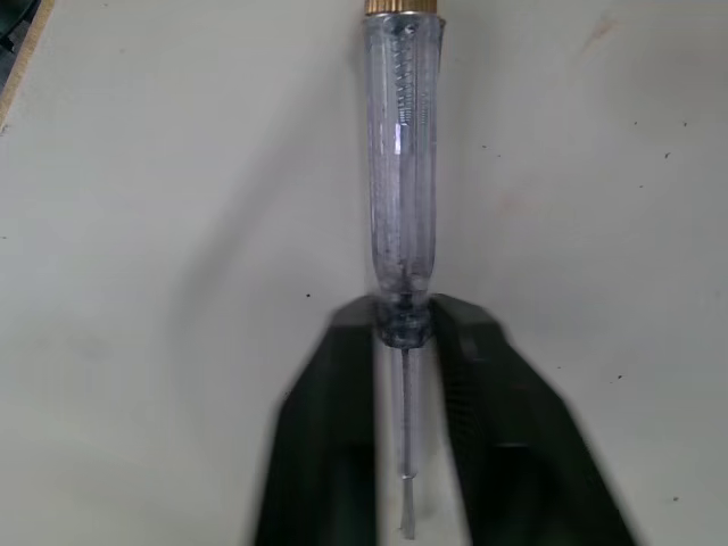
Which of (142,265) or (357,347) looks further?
(142,265)

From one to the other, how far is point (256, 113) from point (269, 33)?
1.5cm

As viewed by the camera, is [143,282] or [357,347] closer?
[357,347]

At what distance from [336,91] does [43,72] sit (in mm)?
60

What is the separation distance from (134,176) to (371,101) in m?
0.055

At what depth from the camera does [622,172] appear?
0.292ft

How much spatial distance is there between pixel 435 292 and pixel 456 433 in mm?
31

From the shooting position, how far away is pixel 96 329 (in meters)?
0.112

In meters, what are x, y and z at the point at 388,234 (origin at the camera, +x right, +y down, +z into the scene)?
(0.004, -0.008, 0.088)

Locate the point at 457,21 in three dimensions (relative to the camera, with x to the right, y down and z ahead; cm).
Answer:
(1.7, -4.6, 8.0)

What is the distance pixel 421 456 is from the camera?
0.108 m

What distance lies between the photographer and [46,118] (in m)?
0.094

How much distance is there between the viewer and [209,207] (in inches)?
3.87

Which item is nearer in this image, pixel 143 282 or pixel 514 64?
pixel 514 64

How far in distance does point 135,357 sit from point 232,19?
83 millimetres

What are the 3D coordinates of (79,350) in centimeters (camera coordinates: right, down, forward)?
(-7.4, 2.0, 11.4)

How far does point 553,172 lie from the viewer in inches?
3.52

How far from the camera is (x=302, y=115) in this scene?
9.0 cm

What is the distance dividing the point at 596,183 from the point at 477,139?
0.087 ft

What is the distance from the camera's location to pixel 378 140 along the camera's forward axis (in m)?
0.082

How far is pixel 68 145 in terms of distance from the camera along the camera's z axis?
0.314ft
